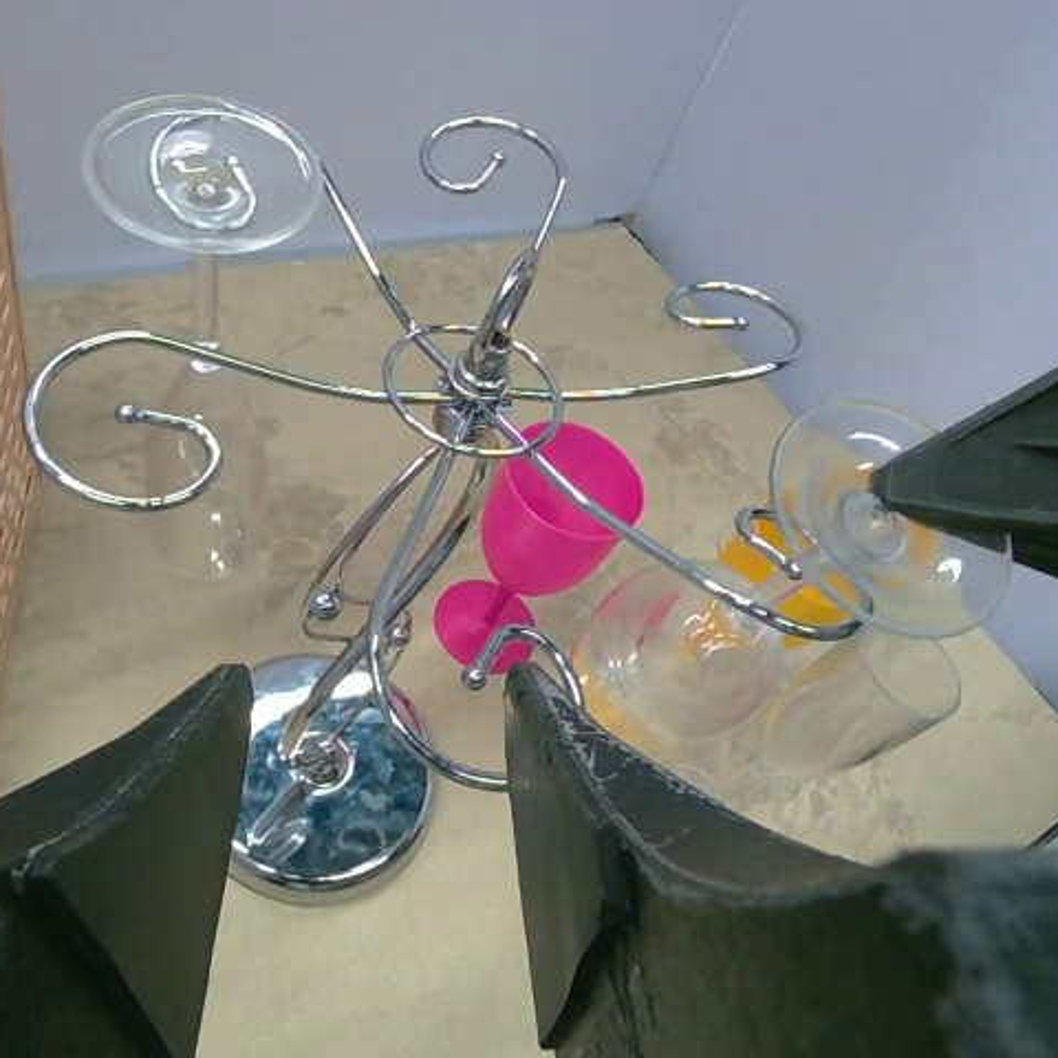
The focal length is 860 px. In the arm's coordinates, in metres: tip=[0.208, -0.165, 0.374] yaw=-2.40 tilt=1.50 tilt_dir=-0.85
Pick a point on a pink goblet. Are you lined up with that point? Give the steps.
Pink goblet: at (543, 545)
Where the gripper would land if lowered straight down: (221, 1025)
Offset right in the image ≈ 0.132 m
Offset up in the image ≈ 0.211 m
Image right, in the arm's axes = (cos(yaw), sin(yaw)) = (cos(-2.40), sin(-2.40)) = (-0.737, -0.675)
Image up, in the arm's axes = (-sin(yaw), cos(yaw)) = (0.675, -0.737)
Move = offset right * image right + offset up * image up = 0.132 * (-0.737, -0.675) + 0.211 * (0.675, -0.737) = (0.045, -0.245) m
New position = tip + move = (0.208, -0.165) + (0.045, -0.245) = (0.253, -0.410) m
Distance to move = sqrt(0.045^2 + (-0.245)^2) = 0.249 m
Lined up (within 0.02 m)? 0.249 >= 0.02, so no
